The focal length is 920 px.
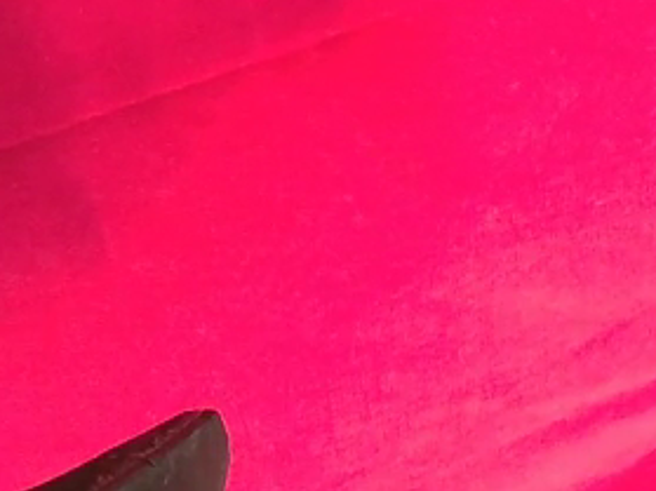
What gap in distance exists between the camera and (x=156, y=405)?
0.20 metres

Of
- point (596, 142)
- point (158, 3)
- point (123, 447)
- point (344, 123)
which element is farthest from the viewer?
point (596, 142)

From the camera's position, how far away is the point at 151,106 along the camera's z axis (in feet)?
0.56

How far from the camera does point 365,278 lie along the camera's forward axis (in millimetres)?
202

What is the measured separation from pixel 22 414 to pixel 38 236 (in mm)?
38

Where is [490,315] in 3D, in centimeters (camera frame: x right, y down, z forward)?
(3.9, 1.7, 21.9)

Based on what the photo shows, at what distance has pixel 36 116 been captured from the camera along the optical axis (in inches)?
6.48

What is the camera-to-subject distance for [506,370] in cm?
22.9

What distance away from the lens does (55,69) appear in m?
0.16

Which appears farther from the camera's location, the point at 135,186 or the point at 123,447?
the point at 135,186

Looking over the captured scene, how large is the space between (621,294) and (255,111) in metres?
0.11

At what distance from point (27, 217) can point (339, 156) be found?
2.28 inches

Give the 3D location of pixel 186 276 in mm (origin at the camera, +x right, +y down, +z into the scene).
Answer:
(-27, 6, 187)

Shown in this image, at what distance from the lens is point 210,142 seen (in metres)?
0.18

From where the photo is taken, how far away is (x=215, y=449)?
0.482ft

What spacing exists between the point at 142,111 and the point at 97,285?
0.04m

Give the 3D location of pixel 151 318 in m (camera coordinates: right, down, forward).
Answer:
(-0.034, 0.015, 0.189)

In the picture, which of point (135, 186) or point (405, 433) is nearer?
point (135, 186)

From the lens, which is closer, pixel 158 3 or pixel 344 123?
pixel 158 3

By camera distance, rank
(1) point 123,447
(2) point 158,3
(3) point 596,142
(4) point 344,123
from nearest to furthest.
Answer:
(1) point 123,447, (2) point 158,3, (4) point 344,123, (3) point 596,142

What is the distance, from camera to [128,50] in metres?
0.17

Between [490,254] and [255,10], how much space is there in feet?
0.26

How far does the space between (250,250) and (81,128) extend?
40 mm
